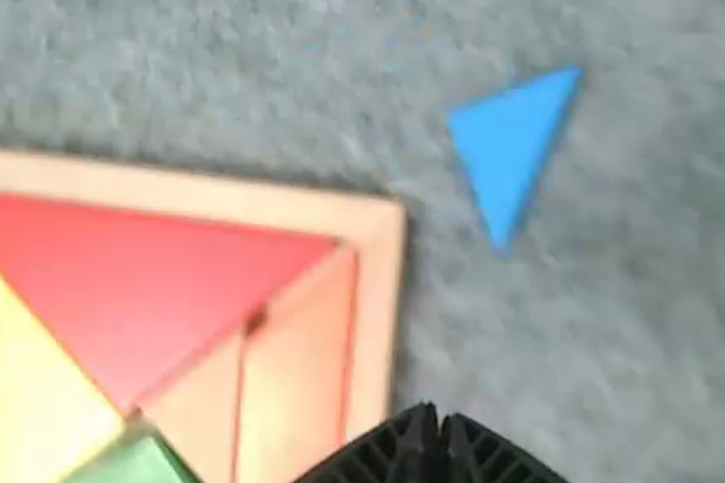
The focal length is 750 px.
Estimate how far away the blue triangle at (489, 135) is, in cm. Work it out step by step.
Actual span: about 2.7 cm
Edges: (449, 117), (547, 161)
Span in pixels = sqrt((547 - 449)^2 + (161 - 117)^2) = 107 px
Distance from the camera = focal length * actual span / span in pixels = 750 * 2.7 / 107 = 18.9 cm
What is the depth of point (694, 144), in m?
0.193
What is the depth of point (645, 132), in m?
0.193
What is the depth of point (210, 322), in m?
0.192
